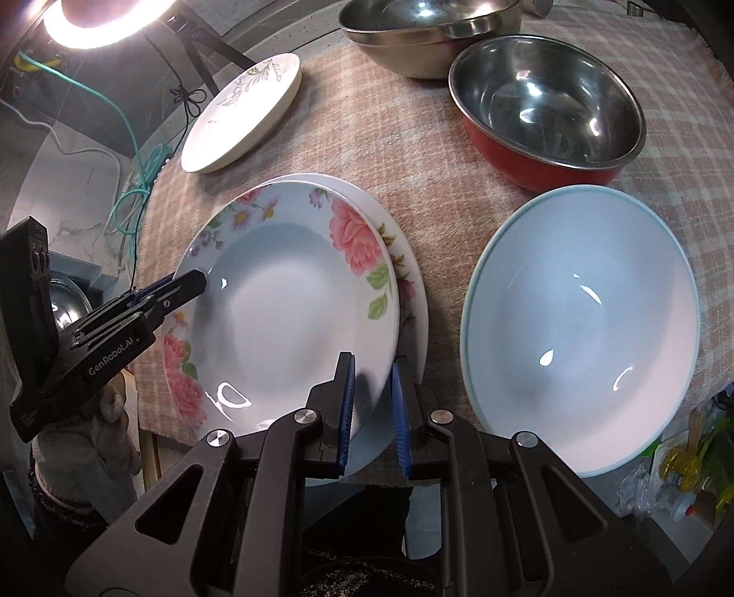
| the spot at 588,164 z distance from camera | 8.3 cm |
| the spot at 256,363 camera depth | 17.5 cm |
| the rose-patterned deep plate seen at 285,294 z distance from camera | 17.6 cm |
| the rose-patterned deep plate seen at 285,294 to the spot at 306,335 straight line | 3.1 cm |
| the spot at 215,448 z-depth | 6.0 cm |
